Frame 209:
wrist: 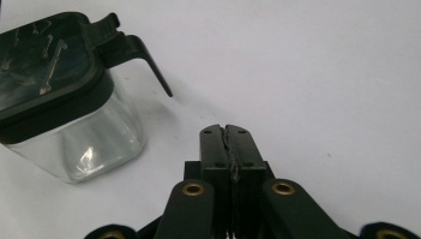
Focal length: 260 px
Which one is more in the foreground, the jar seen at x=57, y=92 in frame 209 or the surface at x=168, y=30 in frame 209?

jar seen at x=57, y=92 in frame 209

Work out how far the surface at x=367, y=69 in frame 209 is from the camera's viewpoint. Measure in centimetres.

22.9

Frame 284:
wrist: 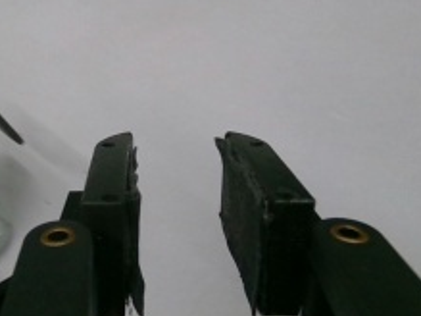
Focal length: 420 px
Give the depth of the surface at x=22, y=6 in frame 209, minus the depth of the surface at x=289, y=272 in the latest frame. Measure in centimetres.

26.0

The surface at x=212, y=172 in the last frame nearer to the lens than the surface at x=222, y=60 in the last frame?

yes

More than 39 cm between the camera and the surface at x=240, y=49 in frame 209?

no

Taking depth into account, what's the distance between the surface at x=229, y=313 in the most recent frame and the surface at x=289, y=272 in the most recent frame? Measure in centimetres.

13.2

